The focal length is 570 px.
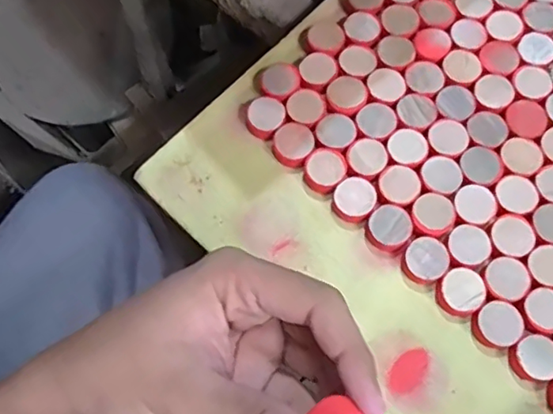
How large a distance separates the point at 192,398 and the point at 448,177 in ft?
0.58

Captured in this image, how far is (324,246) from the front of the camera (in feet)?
0.97

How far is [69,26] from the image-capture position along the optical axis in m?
0.97

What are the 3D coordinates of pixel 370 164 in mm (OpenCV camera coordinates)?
(50, -22, 301)

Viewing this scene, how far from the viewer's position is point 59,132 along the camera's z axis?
949 mm

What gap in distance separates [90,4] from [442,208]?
0.84 m

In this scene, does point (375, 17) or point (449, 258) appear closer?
point (449, 258)

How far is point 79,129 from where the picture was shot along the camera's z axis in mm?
944

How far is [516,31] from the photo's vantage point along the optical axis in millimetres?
330

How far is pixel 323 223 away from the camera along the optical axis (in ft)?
0.99

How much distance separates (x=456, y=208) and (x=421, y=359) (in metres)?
0.08

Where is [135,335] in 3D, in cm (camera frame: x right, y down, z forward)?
(-5.3, 4.8, 21.4)

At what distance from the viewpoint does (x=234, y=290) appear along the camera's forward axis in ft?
0.71

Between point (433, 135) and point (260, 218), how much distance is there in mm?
104

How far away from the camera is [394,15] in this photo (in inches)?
13.21

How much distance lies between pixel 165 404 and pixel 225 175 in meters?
0.15

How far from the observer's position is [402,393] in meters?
0.27

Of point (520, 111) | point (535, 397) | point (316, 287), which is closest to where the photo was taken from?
point (316, 287)

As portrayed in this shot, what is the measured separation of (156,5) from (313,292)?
2.703 feet

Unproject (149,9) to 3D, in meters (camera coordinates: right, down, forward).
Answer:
(-0.206, -0.321, 0.919)

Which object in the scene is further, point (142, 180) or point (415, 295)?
point (142, 180)

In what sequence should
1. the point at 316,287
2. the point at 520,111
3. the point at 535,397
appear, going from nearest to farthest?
the point at 316,287, the point at 535,397, the point at 520,111

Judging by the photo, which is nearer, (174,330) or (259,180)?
(174,330)
